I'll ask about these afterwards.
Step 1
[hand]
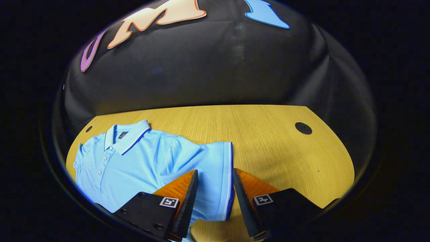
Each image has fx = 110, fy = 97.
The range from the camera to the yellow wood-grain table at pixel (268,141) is 0.208 meters.
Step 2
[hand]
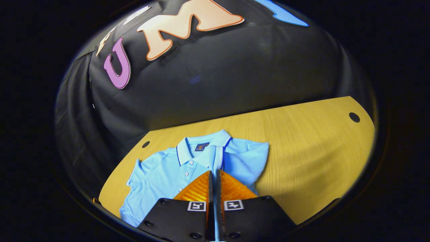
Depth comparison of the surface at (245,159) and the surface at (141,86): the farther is the surface at (141,86).
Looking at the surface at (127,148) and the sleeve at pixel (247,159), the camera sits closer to the sleeve at pixel (247,159).
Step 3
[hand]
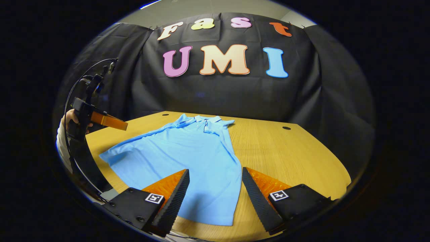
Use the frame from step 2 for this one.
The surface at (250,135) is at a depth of 0.282 meters.
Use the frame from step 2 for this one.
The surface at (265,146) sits 0.206 meters from the camera.
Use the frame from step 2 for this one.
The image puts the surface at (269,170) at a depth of 0.169 meters.
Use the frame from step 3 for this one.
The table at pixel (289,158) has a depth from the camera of 0.270 meters.
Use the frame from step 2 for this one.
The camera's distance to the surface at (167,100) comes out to 0.397 meters.
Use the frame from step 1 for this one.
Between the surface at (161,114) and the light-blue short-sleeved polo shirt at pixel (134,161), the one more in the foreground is the light-blue short-sleeved polo shirt at pixel (134,161).
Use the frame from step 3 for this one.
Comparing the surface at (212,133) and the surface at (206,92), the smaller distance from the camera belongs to the surface at (212,133).
